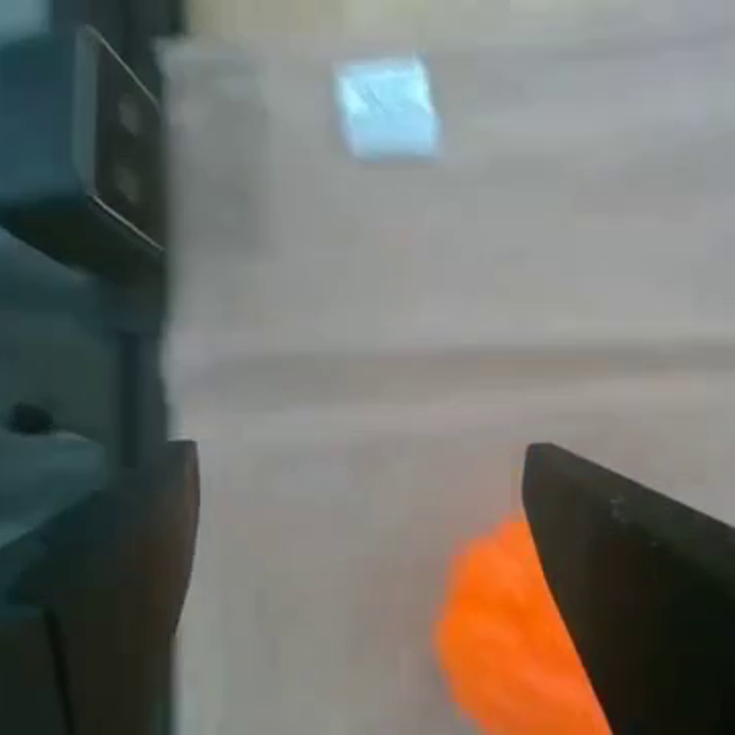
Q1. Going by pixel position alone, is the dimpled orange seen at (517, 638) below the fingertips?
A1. yes

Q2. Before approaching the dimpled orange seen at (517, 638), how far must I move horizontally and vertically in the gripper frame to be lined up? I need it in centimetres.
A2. right 3.3, down 4.8

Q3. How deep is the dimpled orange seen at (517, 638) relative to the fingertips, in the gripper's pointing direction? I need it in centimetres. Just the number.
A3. 1.5

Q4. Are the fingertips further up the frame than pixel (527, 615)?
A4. yes

